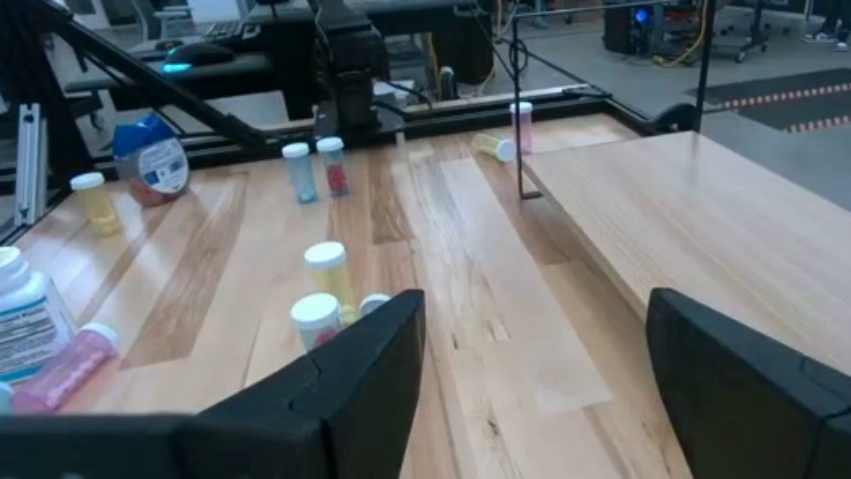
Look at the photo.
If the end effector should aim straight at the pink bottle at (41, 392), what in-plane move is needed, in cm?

Left: 29 cm and down: 16 cm.

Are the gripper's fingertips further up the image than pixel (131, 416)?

Yes.

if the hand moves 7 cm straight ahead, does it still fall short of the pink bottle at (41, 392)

Yes.

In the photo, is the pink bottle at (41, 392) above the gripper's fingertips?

No.

